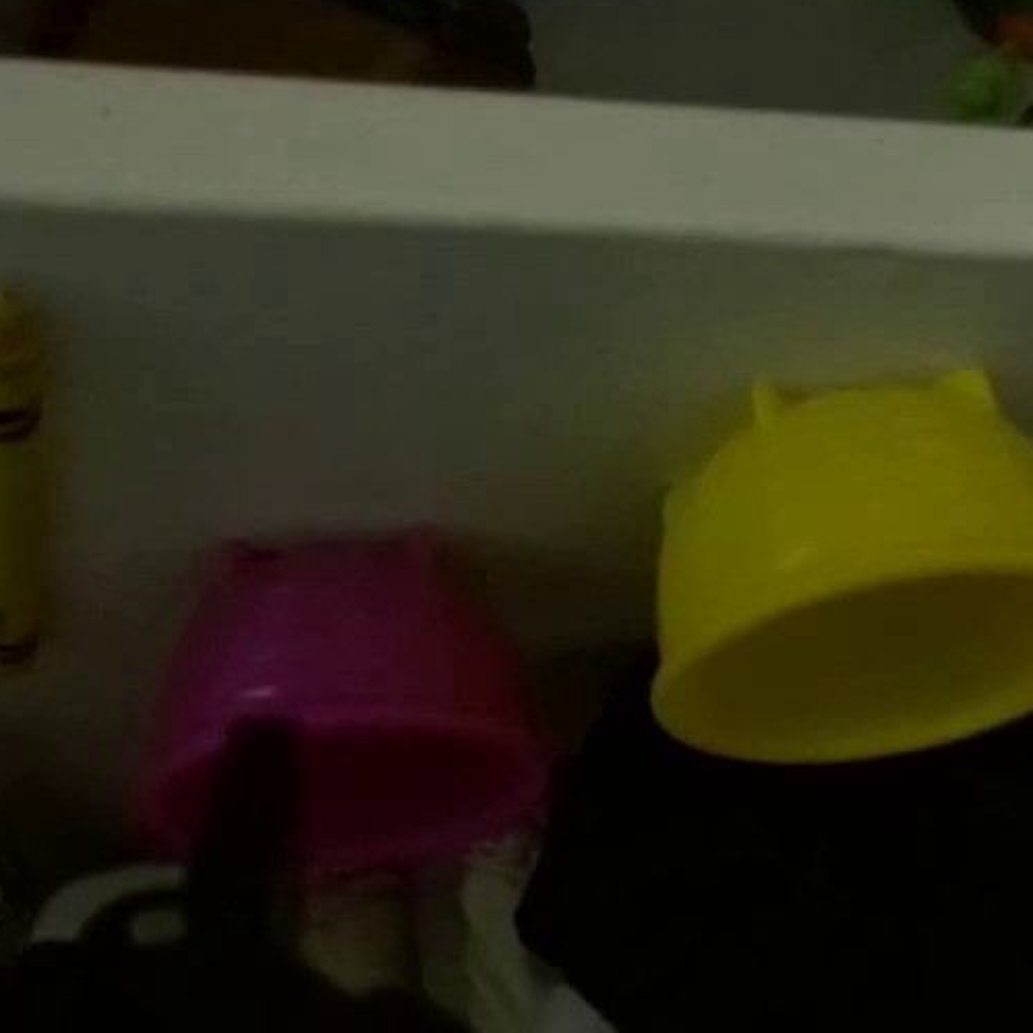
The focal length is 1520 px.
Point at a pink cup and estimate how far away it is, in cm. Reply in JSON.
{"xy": [342, 638], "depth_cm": 21.5}
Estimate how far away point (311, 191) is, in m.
0.17
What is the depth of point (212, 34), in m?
0.46
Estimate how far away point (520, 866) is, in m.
0.28
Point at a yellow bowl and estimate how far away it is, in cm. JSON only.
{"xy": [893, 597], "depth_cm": 19.6}
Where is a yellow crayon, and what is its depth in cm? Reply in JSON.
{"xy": [1, 373], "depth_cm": 17.7}
